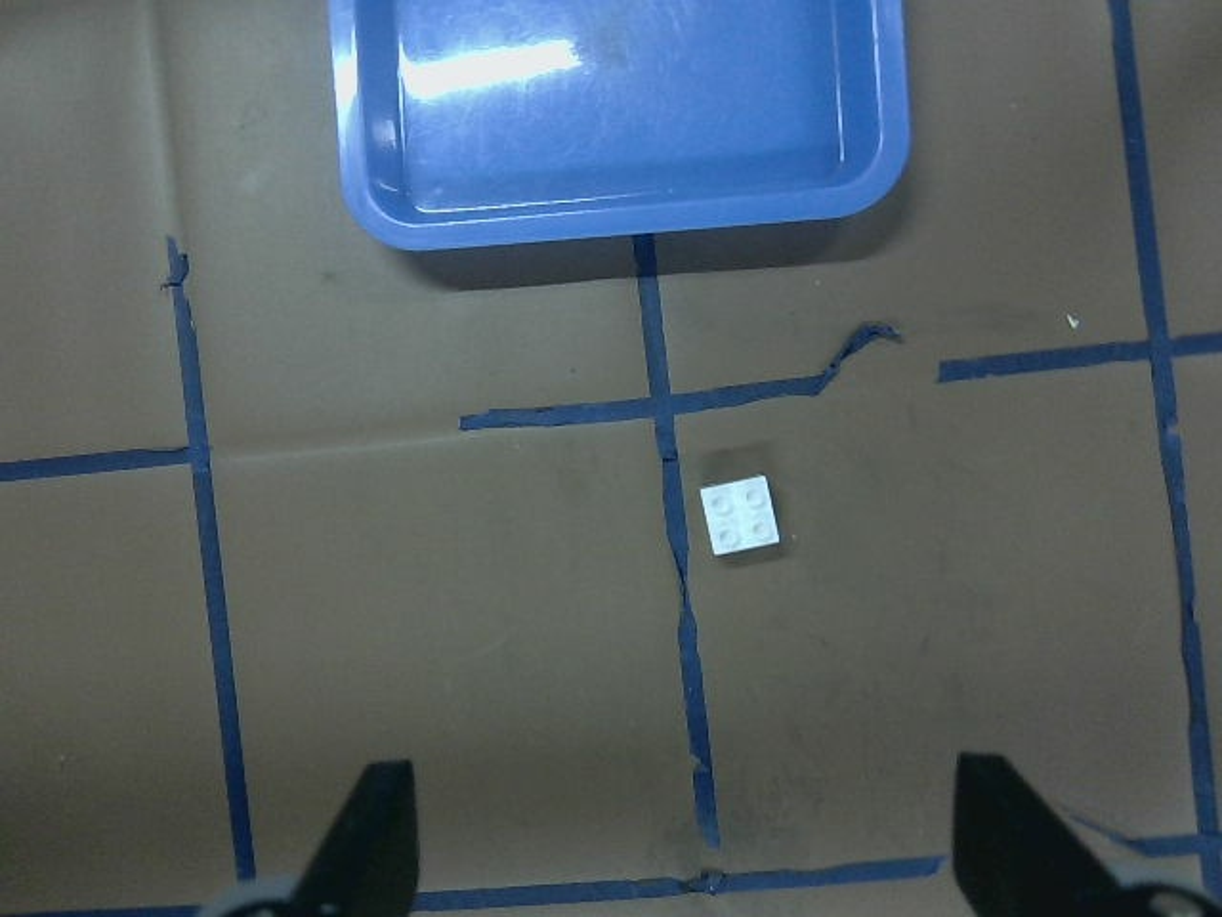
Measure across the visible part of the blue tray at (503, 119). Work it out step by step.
Real size ≈ 26.3 cm
Opposite edges: (338, 125), (907, 125)
Size in pixels = 907 − 338 = 569 px
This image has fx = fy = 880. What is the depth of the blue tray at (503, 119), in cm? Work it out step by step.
Depth = focal length × real size / size in pixels = 880 × 26.3 / 569 = 40.7 cm
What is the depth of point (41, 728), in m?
0.46
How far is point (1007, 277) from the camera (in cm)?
42.5
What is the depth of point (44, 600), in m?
0.46
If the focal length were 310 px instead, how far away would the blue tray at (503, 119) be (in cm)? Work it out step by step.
Depth = focal length × real size / size in pixels = 310 × 26.3 / 569 = 14.3 cm
